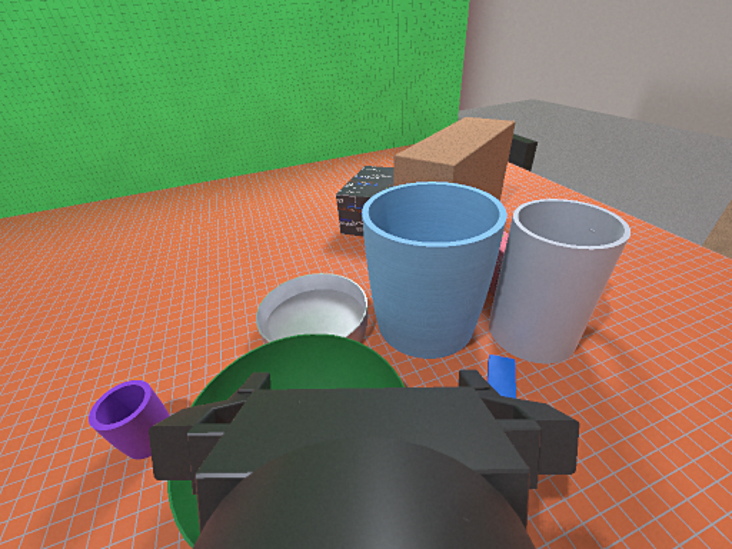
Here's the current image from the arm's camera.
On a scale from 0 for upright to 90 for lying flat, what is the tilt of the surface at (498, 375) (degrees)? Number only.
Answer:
90
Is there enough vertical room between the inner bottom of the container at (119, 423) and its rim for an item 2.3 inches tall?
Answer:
no
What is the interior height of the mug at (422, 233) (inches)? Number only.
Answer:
4.0
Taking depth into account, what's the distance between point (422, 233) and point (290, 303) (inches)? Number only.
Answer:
5.3
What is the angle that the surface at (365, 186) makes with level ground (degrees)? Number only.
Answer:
0
